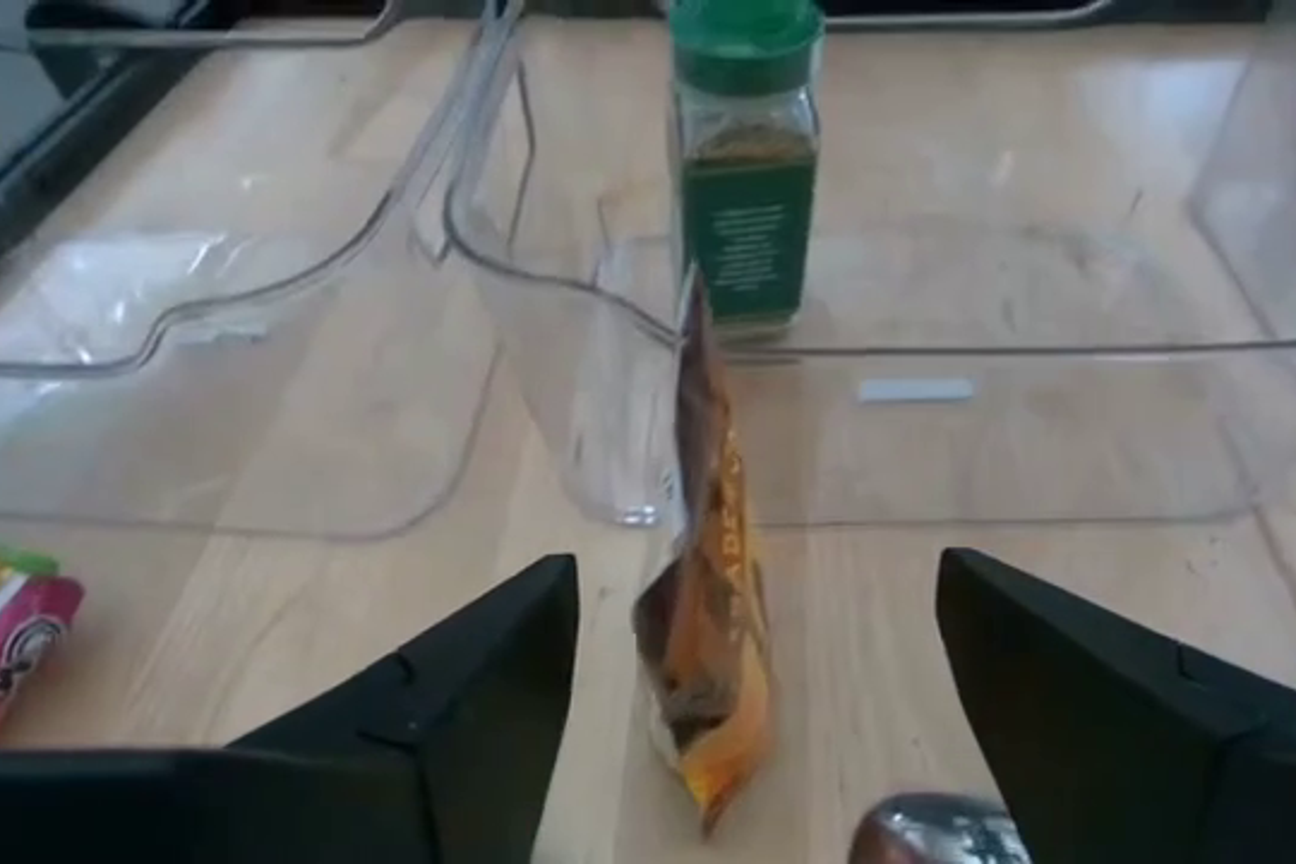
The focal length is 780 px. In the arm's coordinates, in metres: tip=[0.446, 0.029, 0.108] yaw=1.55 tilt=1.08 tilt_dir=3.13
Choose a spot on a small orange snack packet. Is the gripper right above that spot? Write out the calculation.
Small orange snack packet: pixel (699, 630)
Going straight down, the gripper lands at: (745, 660)
Gap right in the picture ≈ -0.008 m
Gap up in the picture ≈ -0.005 m, after correcting for the viewing angle (in raw pixels, the point is above the landing spot)
Picture right, in the arm's axes = (cos(yaw), sin(yaw)) = (cos(1.55), sin(1.55)) = (0.021, 1.000)
Picture up, in the arm's axes = (-sin(yaw), cos(yaw)) = (-1.000, 0.021)
Move = gap right × picture right + gap up × picture up = -0.008 × (0.021, 1.000) + (-0.005) × (-1.000, 0.021) = (0.005, -0.008) m
New position = tip + move = (0.446, 0.029) + (0.005, -0.008) = (0.451, 0.021) m
Length of the move = √(0.005² + (-0.008)²) = 0.009 m
Lined up (within 0.02 m)? 0.009 < 0.02, so yes
